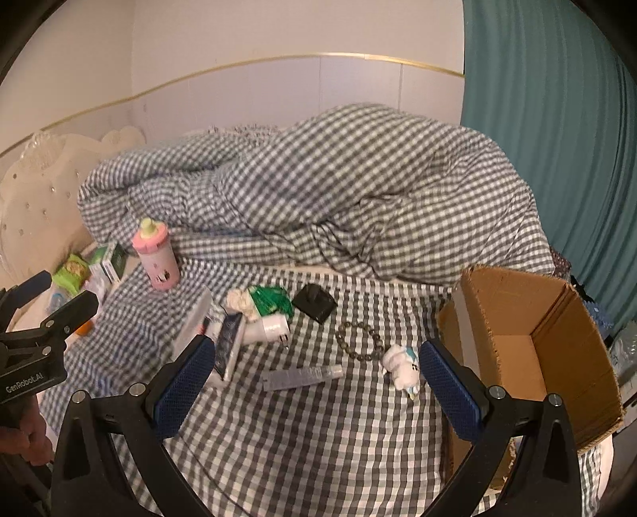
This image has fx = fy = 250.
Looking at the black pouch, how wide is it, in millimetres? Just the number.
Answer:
69
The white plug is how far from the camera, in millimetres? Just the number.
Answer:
358
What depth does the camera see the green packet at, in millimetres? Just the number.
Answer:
400
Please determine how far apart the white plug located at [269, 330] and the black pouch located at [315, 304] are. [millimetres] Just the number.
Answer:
90
